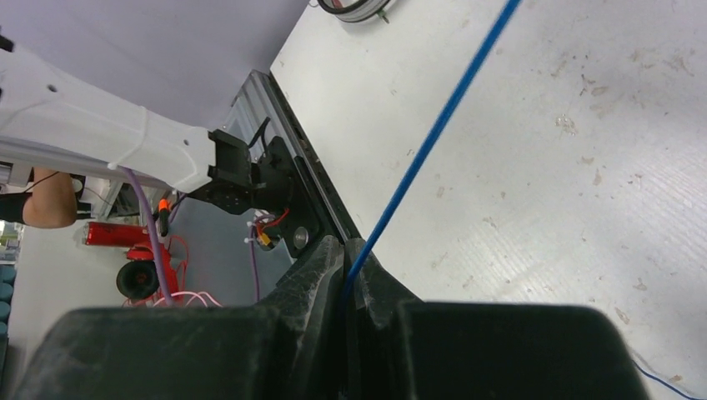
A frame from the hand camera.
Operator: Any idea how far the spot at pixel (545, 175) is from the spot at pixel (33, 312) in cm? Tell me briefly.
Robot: ~268.7 centimetres
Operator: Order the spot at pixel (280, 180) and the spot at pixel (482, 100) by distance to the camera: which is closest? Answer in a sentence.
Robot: The spot at pixel (482, 100) is nearer the lens.
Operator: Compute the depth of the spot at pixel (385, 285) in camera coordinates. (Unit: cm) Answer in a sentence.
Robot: I'd estimate 9.2 centimetres.
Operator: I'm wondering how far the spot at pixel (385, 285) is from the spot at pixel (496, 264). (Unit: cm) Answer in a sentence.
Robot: The distance is about 25.2 centimetres.
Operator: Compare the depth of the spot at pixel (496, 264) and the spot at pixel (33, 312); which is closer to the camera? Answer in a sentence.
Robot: It looks like the spot at pixel (496, 264) is nearer.
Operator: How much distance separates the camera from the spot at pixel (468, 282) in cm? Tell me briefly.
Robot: Depth: 32.7 centimetres.
